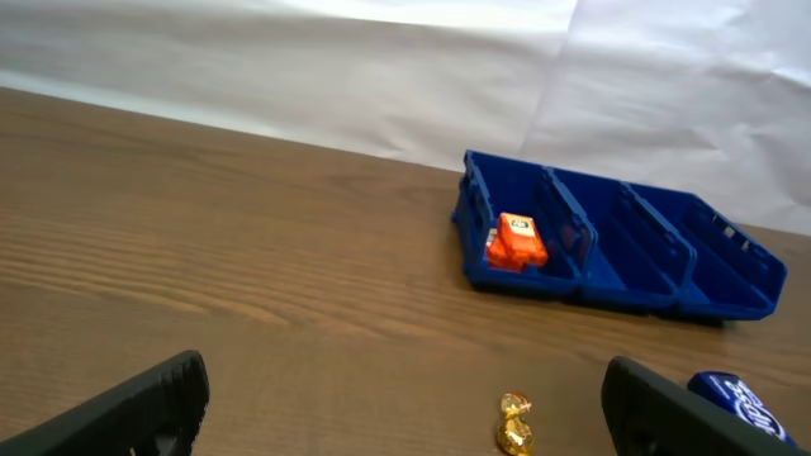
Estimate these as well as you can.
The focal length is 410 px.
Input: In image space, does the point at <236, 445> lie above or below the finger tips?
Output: Below.
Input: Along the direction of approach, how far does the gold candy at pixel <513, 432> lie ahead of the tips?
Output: ~108 millimetres.
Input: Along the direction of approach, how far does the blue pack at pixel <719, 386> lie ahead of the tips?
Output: ~169 millimetres.
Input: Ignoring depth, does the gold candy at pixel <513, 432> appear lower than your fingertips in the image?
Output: Yes.
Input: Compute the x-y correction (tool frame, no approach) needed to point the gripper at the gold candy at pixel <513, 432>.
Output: 67 millimetres to the right; 157 millimetres down.
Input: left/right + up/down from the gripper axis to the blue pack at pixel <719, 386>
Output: 236 millimetres to the right; 173 millimetres down.
